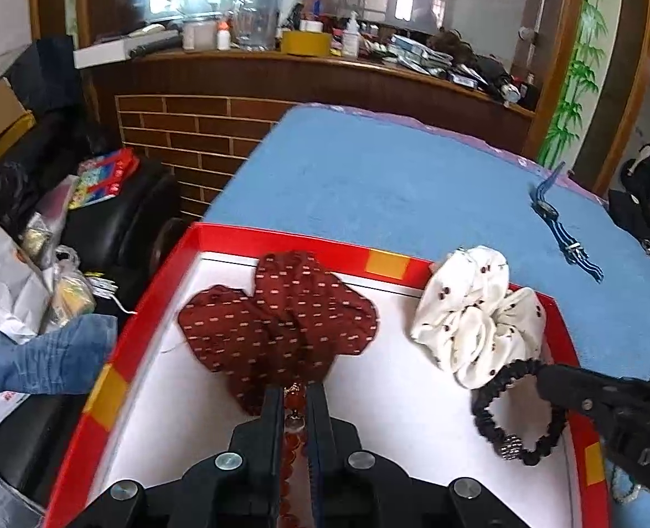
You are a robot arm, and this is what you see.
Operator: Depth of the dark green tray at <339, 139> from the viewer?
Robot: There isn't a dark green tray in this view.
Operator: I want to know how far the spot at pixel <337, 386> is from the camera.
Robot: 166 millimetres
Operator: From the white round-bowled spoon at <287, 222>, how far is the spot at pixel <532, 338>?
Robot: I can't tell, because I don't see any white round-bowled spoon.
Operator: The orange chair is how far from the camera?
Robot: I can't tell, because I don't see any orange chair.
Operator: Camera distance of the red-rimmed white tray at <165, 290>?
Robot: 175 millimetres
Operator: Does the photo show a white dotted scrunchie? (yes/no)
Robot: yes
